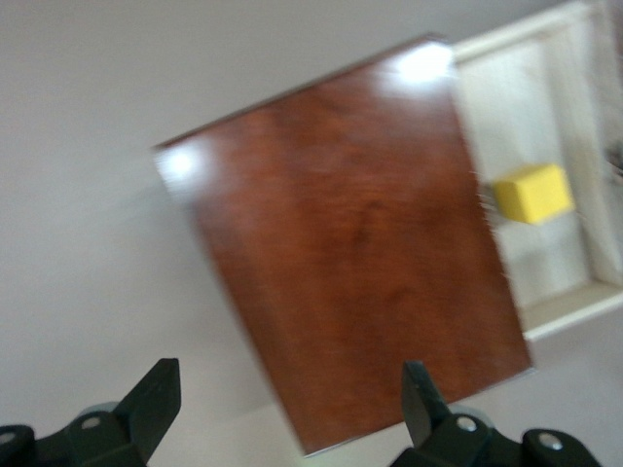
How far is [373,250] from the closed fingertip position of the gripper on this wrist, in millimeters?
201

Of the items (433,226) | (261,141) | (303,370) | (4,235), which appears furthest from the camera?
(4,235)

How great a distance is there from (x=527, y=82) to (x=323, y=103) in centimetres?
38.0

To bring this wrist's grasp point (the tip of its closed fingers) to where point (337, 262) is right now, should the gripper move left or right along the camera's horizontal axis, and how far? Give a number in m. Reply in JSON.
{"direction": "right", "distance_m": 0.031}

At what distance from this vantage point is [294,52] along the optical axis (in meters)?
0.511

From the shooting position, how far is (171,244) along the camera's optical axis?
0.558 metres

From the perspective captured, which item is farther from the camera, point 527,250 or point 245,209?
point 527,250

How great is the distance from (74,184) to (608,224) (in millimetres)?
804

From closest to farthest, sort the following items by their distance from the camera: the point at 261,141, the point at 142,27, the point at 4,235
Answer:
the point at 261,141 → the point at 142,27 → the point at 4,235

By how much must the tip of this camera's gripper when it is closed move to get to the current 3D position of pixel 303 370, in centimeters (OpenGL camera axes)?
(-0.1, -6.9, -20.9)

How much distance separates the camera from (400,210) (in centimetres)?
34.1

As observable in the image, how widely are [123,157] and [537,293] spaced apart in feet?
2.179

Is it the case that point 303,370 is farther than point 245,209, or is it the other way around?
point 303,370

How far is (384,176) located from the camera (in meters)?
0.334

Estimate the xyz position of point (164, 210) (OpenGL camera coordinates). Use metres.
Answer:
(-0.219, 0.039, -0.547)

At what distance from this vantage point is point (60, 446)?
0.100 m

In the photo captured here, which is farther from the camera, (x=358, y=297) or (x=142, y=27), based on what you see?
(x=142, y=27)

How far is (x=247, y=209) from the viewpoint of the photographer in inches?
13.20

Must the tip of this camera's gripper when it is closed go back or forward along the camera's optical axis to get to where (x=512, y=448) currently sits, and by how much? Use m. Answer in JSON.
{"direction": "back", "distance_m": 0.063}

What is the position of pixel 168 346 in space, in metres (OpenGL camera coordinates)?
(-0.230, -0.172, -0.592)

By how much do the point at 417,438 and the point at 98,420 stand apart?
100mm

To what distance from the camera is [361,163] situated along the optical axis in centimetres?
33.0

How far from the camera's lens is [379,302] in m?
0.360

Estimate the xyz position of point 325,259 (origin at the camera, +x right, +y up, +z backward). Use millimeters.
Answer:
(10, -20, -348)

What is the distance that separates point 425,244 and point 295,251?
12.1 centimetres

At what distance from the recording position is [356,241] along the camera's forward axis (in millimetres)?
346

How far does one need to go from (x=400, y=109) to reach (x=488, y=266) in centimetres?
16.8
